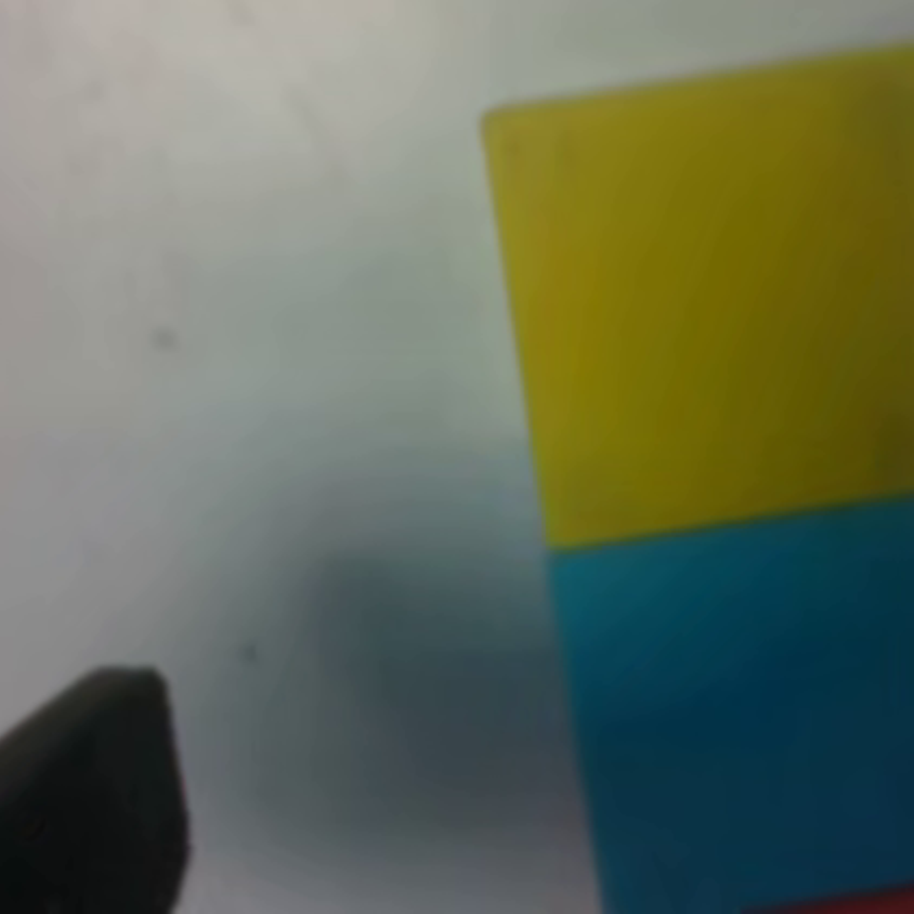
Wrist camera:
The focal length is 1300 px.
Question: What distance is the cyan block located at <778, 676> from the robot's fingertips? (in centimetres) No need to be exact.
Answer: 2 cm

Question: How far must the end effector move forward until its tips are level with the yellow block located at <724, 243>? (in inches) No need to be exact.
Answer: 1 in

